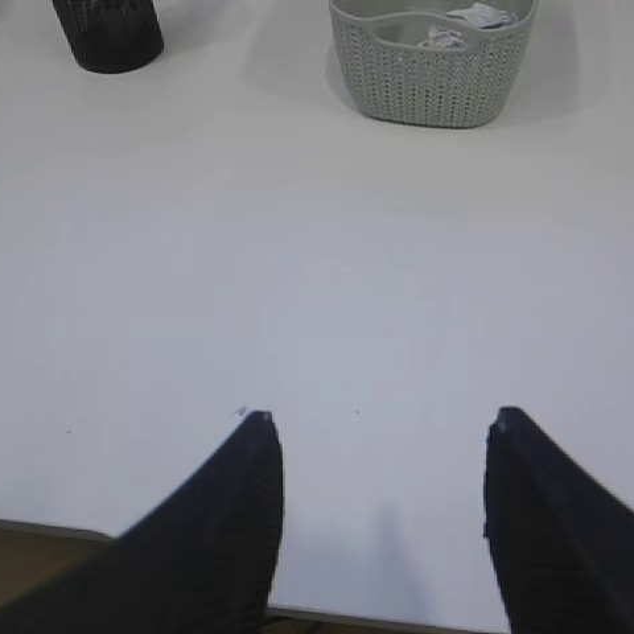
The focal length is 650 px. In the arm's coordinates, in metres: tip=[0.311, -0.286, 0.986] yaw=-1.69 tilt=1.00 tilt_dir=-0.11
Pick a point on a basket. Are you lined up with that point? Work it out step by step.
Basket: at (432, 61)
Going straight down, the gripper lands at: (376, 603)
Offset right in the picture ≈ 0.044 m
Offset up in the picture ≈ 0.350 m
Picture right, in the arm's axes = (cos(yaw), sin(yaw)) = (cos(-1.69), sin(-1.69)) = (-0.119, -0.993)
Picture up, in the arm's axes = (-sin(yaw), cos(yaw)) = (0.993, -0.119)
Move = offset right × picture right + offset up × picture up = 0.044 × (-0.119, -0.993) + 0.350 × (0.993, -0.119) = (0.342, -0.085) m
New position = tip + move = (0.311, -0.286) + (0.342, -0.085) = (0.653, -0.371) m
Distance to move = √(0.342² + (-0.085)²) = 0.352 m
Lined up (within 0.02 m)? 0.352 ≥ 0.02, so no
